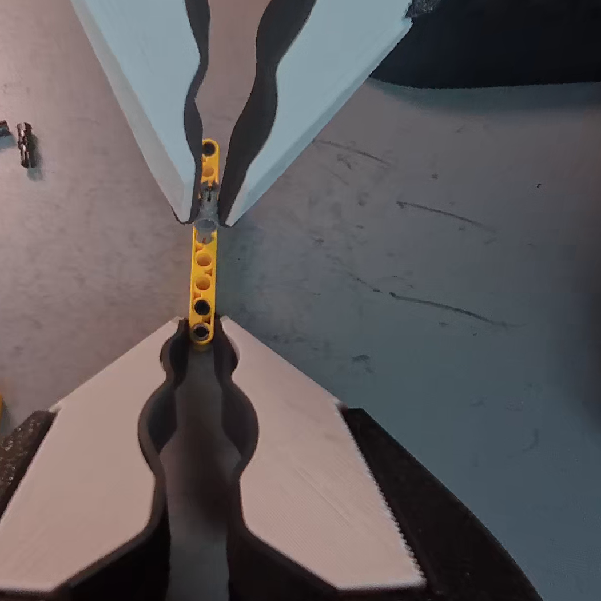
range the desk at [460, 297] to the yellow beam at [203, 282] (centimetres): 9.3
the spot at pixel [249, 568]–the spot at pixel [243, 238] distance (centimetres): 12.1
depth gap the yellow beam at [203, 282] vs the spot at pixel [106, 599] (centimetres): 9.0
the desk at [460, 297] distance from lens (centimetres): 18.2
the spot at pixel [379, 120] distance from lens (centimetres): 20.3
the spot at pixel [33, 136] range from camera (centimetres): 16.2
lens-to-spot at pixel [472, 253] distance (centimetres): 19.0
